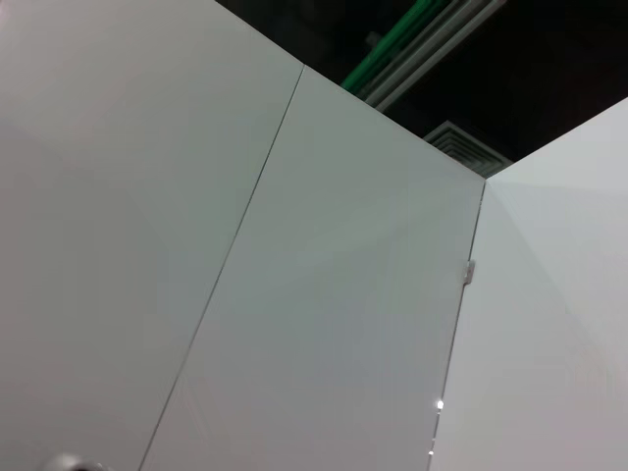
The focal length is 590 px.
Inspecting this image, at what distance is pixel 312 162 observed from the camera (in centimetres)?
90.0

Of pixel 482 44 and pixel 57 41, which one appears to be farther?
pixel 482 44

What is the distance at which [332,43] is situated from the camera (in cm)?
237.5

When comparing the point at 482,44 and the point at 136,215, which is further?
the point at 482,44

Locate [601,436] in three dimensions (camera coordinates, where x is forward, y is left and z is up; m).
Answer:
(0.650, -0.304, -0.216)

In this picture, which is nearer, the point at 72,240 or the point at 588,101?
the point at 72,240

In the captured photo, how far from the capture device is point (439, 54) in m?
2.05

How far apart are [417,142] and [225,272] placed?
1.350 feet

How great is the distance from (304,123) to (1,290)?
1.543 ft

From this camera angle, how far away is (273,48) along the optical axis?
912 mm

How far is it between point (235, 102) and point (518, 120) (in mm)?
1832

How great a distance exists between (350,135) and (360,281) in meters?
0.23

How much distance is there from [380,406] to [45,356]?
45.4 cm

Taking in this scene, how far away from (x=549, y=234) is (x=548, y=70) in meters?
1.54

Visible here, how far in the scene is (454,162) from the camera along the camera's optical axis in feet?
3.38

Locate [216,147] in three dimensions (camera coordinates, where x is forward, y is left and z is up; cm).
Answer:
(83.1, 14.5, 12.5)

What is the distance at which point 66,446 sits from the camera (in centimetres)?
67.9

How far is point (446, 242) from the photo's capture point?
983 millimetres

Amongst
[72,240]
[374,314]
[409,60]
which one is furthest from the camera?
[409,60]

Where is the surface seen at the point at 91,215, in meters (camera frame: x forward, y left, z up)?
(0.740, 0.283, 0.027)

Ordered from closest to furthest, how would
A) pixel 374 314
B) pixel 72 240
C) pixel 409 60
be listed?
pixel 72 240, pixel 374 314, pixel 409 60

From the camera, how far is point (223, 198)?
821mm

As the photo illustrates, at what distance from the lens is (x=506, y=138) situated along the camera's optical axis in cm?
252.3
